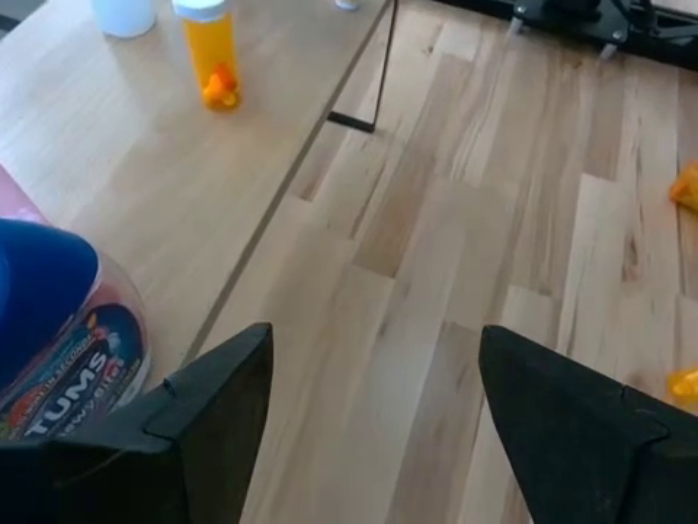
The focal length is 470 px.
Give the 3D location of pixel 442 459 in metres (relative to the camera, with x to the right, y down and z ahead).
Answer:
(0.064, 0.134, 0.318)

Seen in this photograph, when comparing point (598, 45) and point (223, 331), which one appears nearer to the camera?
point (223, 331)

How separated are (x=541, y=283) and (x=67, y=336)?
35.2 centimetres

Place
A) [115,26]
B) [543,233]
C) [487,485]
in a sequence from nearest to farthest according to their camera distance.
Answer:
[115,26] < [487,485] < [543,233]

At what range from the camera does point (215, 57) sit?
0.767 ft

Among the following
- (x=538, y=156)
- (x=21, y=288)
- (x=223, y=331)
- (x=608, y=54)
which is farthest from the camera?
(x=608, y=54)

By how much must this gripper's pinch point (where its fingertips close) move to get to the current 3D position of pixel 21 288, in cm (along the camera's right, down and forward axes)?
(-8.7, -1.3, 0.1)

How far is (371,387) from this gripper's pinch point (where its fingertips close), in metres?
0.239

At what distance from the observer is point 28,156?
23.5 cm

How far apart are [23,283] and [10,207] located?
97 mm

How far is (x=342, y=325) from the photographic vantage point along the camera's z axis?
36.0cm

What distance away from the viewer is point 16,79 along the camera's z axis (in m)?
0.261

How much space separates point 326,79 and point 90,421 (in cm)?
21.4

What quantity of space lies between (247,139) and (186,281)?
0.285 ft

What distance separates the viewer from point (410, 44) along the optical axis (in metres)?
0.527

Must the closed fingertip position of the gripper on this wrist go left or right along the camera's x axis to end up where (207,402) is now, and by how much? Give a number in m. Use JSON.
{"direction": "left", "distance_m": 0.029}

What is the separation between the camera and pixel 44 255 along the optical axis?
0.393 feet

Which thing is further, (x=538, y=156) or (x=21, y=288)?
(x=538, y=156)

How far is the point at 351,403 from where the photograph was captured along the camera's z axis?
332 mm

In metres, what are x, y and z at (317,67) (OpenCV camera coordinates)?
(-0.019, -0.115, 0.280)

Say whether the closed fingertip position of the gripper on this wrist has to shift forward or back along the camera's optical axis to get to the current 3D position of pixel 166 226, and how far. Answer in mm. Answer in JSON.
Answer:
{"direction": "forward", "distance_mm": 111}

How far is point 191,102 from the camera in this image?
260mm

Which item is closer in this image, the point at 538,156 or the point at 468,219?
the point at 468,219

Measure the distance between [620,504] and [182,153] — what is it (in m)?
0.235

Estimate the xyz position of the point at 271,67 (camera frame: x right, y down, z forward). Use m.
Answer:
(-0.046, -0.115, 0.278)

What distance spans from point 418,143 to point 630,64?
28.5 cm

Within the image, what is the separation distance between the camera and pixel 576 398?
0.235 feet
